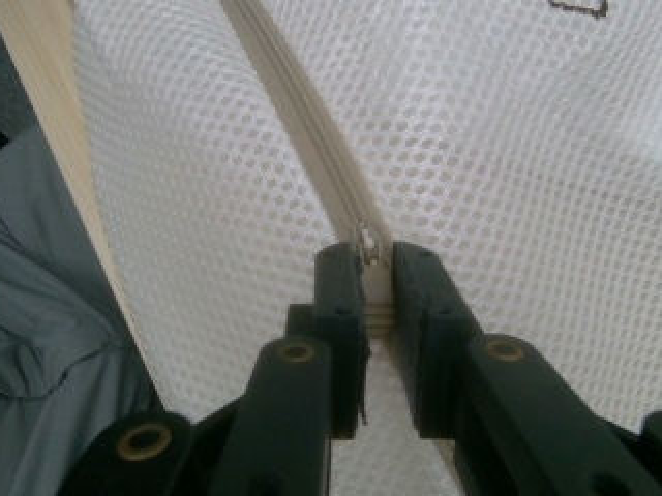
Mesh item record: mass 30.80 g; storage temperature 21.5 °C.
(1) i need the depth for the zipper at (x=301, y=114)
Solution: About 119 mm.
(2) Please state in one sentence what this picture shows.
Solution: A dark robotic gripper is positioned at the zipper of a white mesh fabric item lying on a light wooden surface.
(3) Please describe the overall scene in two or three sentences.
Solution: A white mesh item with a beige zipper is spread over a light wood-toned surface. Two dark gripper jaws reach in from the bottom of the view and close around the end of the zipper near its slider. Grey-green fabric is visible at the left edge.
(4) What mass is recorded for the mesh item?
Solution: 30.80 g
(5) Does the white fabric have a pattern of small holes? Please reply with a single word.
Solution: Yes
(6) Tell me the distance from the viewpoint to point (x=63, y=58).
Solution: About 210 mm.
